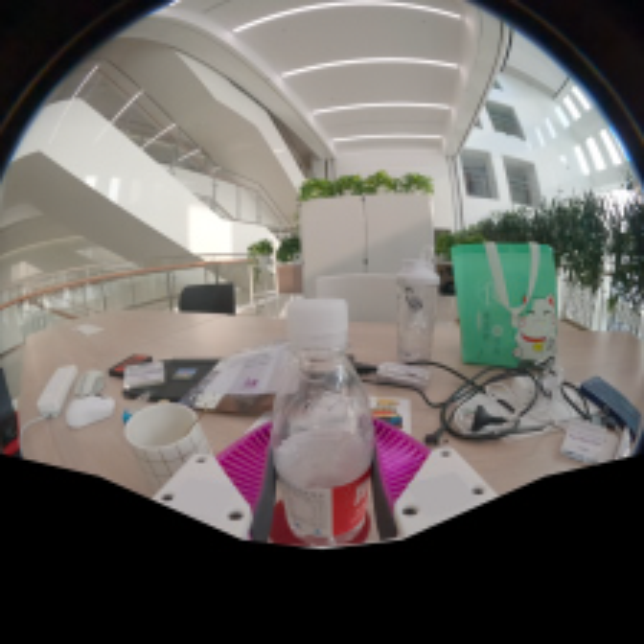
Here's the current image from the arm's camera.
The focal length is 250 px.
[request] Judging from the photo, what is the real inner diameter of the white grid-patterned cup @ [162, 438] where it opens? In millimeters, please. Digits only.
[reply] 76
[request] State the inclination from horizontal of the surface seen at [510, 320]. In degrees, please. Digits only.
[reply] 90
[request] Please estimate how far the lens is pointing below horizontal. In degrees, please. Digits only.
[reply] 14
